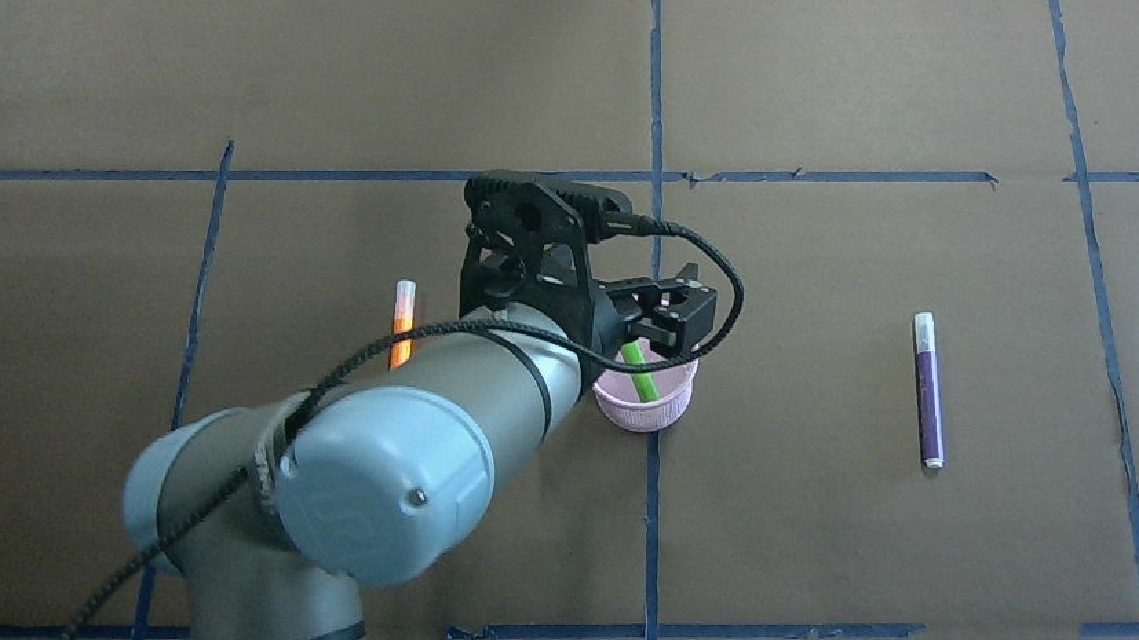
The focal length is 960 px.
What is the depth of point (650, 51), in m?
0.944
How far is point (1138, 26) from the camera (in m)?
0.964
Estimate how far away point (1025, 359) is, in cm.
83.7
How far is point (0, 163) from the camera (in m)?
0.893
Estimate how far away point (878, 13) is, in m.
0.967
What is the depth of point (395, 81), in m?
0.932
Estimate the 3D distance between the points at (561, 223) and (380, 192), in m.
0.465
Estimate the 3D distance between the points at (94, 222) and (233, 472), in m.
0.578
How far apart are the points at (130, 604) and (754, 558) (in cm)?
49.5
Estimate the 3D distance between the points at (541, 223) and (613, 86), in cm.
47.1
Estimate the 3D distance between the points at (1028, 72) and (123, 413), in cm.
88.1
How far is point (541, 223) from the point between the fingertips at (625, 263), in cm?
18.5
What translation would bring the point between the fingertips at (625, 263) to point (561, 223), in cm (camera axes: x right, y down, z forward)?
-2.2, -1.5, -18.6
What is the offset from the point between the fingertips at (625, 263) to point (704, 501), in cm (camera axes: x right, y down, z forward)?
5.8, 19.2, 12.1
